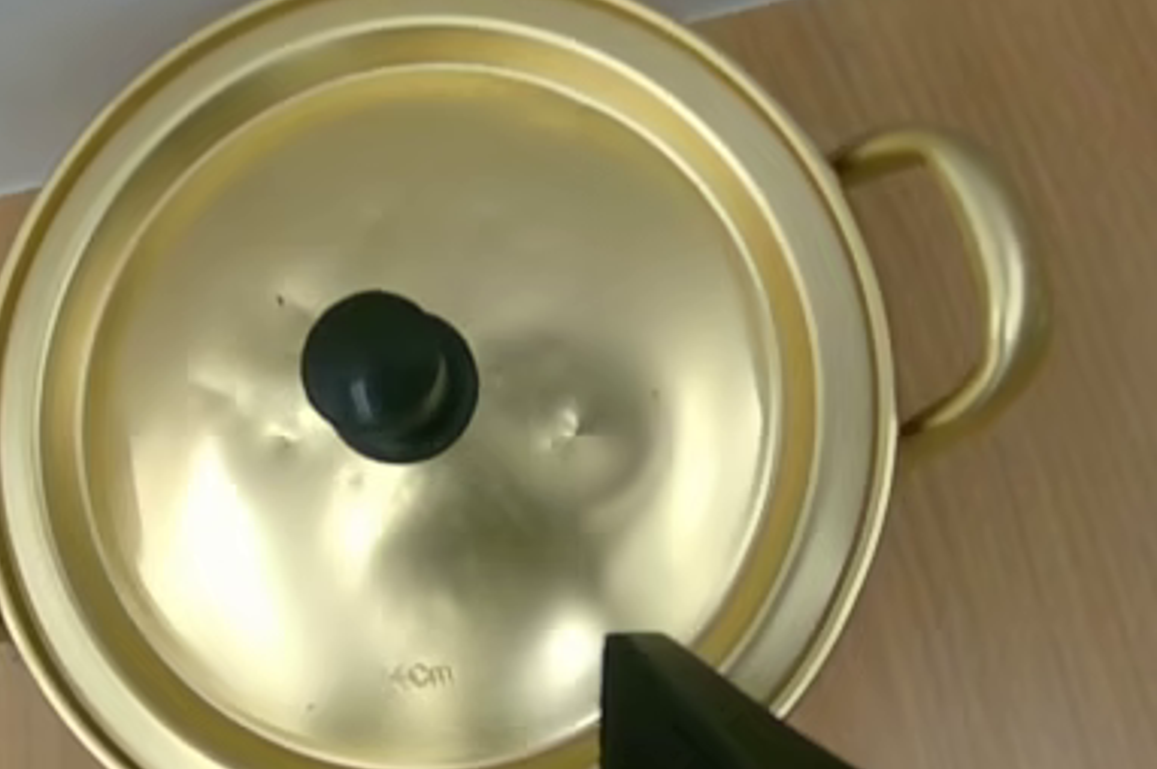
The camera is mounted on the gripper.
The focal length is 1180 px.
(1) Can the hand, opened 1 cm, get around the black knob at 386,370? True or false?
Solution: False.
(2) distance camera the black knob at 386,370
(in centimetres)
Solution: Approximately 18.7 cm.
